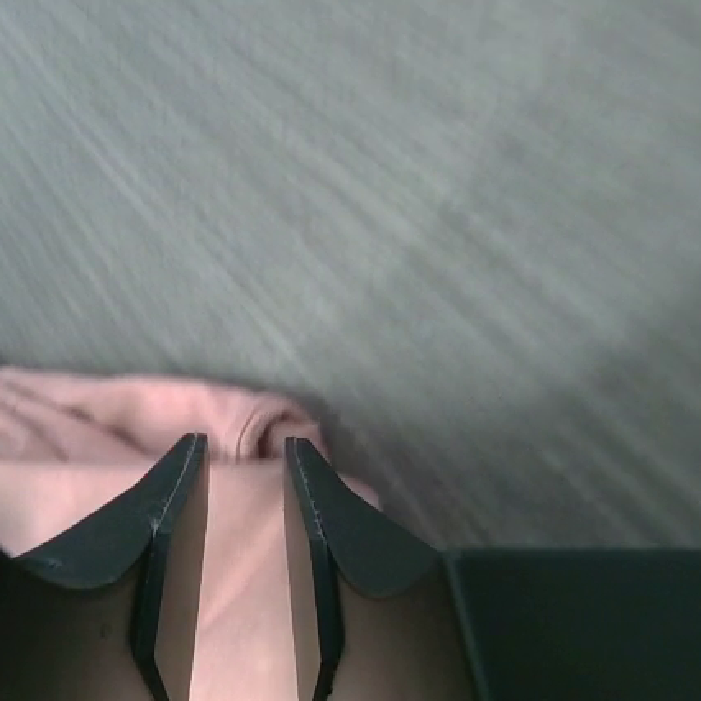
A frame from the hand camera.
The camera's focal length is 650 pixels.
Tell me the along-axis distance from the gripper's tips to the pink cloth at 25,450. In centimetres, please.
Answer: 4.6 centimetres
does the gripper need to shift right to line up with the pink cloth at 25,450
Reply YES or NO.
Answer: NO
